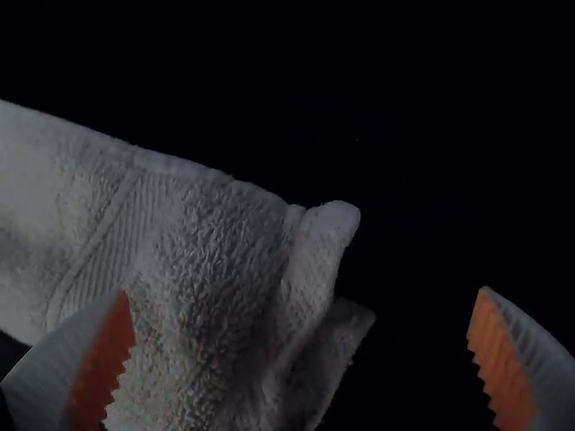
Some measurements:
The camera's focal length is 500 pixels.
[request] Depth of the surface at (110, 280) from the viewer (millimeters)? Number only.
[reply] 156
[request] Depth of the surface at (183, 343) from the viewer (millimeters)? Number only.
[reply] 135
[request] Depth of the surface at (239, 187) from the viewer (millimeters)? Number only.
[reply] 158
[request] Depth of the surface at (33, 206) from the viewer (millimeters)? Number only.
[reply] 173
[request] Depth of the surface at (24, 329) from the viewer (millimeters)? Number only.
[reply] 159
